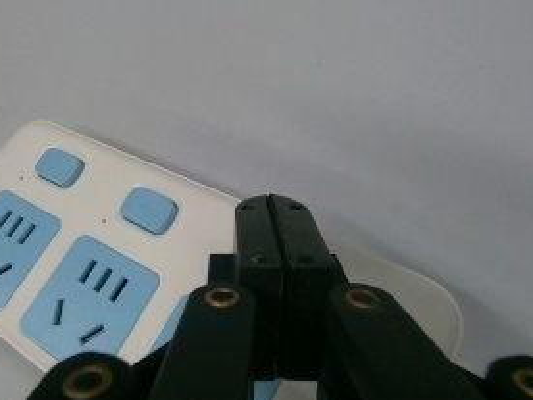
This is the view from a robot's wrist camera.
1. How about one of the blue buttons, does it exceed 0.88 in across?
no
